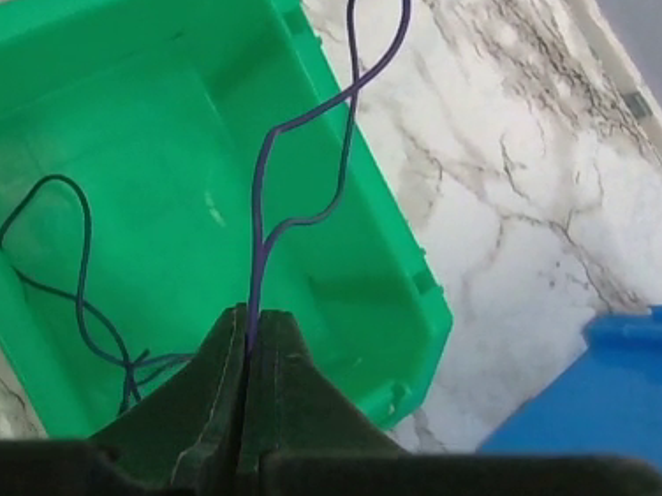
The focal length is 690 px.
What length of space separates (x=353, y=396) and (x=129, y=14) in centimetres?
15.0

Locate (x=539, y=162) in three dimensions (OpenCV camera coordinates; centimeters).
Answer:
(10.3, -4.2, 34.6)

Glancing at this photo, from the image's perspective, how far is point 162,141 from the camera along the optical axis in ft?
0.855

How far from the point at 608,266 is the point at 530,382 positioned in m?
0.077

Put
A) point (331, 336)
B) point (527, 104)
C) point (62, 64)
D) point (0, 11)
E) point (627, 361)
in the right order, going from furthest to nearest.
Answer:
1. point (527, 104)
2. point (627, 361)
3. point (331, 336)
4. point (62, 64)
5. point (0, 11)

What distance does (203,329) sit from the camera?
0.868 feet

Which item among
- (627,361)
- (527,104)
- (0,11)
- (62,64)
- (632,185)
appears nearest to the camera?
(0,11)

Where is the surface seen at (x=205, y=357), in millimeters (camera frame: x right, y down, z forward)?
(-20, 18, 109)

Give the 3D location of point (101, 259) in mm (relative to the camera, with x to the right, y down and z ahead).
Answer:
(-85, 4, 250)

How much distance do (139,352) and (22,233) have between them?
2.39 inches

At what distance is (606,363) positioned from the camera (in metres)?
0.329

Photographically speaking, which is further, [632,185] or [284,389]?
[632,185]

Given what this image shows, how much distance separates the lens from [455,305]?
1.049 ft

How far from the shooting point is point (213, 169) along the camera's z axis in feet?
0.884

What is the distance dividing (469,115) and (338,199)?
13.0 cm

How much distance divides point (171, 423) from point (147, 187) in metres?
0.187

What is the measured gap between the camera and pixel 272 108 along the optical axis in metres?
0.235

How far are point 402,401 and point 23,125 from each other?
0.552ft

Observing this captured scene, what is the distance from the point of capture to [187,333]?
0.860 feet

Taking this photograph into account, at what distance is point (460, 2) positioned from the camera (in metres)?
0.331

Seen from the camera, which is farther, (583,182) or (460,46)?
(583,182)

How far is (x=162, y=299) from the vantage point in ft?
0.849

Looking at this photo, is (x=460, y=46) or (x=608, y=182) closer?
(x=460, y=46)
